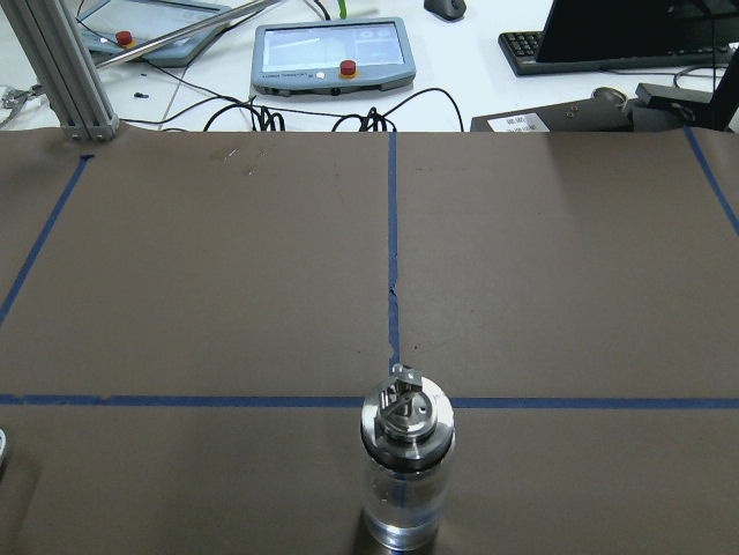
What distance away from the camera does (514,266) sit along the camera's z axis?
1.901ft

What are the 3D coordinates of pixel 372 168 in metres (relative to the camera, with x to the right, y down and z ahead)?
(0.002, -0.138, 0.685)

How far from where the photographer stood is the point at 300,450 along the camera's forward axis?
17.72 inches

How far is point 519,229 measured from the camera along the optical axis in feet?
2.02

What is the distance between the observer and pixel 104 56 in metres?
1.01

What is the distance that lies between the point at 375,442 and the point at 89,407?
1.036 feet

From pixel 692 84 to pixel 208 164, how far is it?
0.90 metres

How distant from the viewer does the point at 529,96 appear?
96.9 centimetres

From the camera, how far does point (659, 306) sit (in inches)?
21.47

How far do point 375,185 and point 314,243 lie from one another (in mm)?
120

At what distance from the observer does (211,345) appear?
0.52 m

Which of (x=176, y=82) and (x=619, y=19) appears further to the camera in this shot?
(x=176, y=82)

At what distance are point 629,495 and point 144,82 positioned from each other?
1010mm

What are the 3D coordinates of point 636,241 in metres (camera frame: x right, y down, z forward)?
(0.301, -0.039, 0.604)

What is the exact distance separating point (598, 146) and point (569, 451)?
0.44 metres

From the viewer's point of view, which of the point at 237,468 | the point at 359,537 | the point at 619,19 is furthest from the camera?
the point at 619,19

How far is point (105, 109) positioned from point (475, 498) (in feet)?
2.08

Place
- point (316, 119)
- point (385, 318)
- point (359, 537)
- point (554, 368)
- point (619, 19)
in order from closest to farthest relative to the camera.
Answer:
point (359, 537) < point (554, 368) < point (385, 318) < point (619, 19) < point (316, 119)

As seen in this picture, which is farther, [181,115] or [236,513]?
[181,115]

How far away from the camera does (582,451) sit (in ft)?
1.48

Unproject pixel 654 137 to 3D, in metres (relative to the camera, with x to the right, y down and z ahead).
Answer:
(0.385, -0.188, 0.724)

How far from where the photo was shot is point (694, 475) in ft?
1.43

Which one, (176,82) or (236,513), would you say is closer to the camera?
(236,513)
